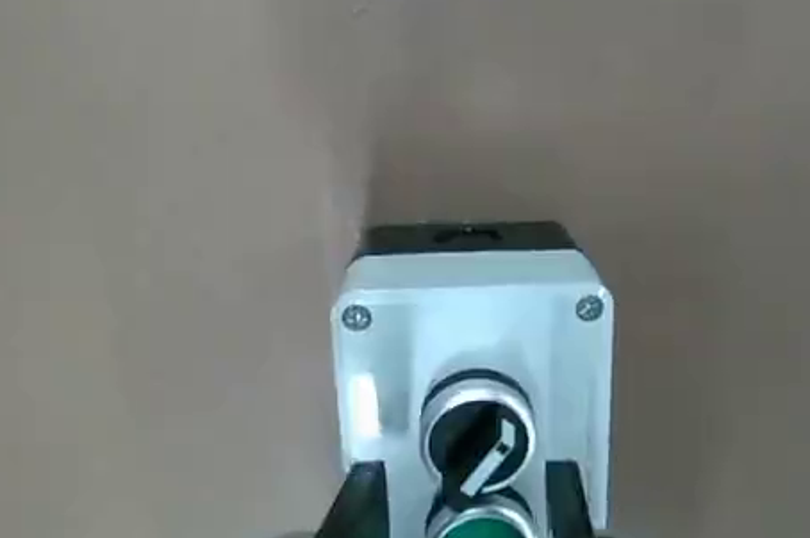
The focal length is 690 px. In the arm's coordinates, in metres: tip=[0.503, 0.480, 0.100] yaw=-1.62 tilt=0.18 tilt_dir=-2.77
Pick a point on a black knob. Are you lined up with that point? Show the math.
Black knob: pixel (475, 440)
Going straight down, the gripper lands at: (471, 488)
Gap right in the image ≈ 0.002 m
Gap up in the image ≈ 0.007 m
Image right, in the arm's axes = (cos(yaw), sin(yaw)) = (cos(-1.62), sin(-1.62)) = (-0.049, -0.999)
Image up, in the arm's axes = (-sin(yaw), cos(yaw)) = (0.999, -0.049)
Move = gap right · image right + gap up · image up = 0.002 · (-0.049, -0.999) + 0.007 · (0.999, -0.049) = (0.007, -0.002) m
Goal = tip + move = (0.503, 0.480) + (0.007, -0.002) = (0.510, 0.478) m
Distance to move = √(0.007² + (-0.002)²) = 0.007 m
Lined up (within 0.02 m)? 0.007 < 0.02, so yes
